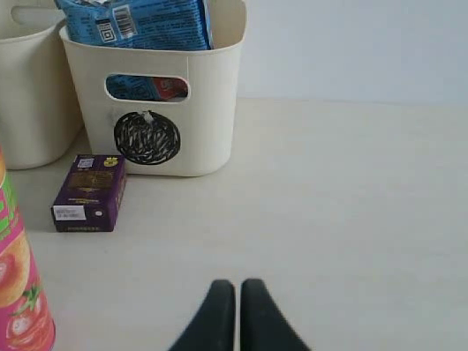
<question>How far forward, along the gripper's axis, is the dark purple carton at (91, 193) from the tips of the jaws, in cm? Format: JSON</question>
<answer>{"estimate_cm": 27.2}</answer>
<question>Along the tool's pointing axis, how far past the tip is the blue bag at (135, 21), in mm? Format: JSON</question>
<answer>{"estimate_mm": 348}</answer>
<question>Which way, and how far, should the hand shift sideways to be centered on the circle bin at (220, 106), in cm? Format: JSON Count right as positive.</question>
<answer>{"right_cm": -1.9}</answer>
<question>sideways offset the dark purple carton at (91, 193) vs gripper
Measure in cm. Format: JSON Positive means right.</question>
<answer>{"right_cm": -13.5}</answer>
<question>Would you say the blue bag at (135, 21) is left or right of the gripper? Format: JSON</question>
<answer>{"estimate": "left"}</answer>
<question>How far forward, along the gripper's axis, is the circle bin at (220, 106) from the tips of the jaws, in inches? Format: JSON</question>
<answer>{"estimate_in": 13.2}</answer>
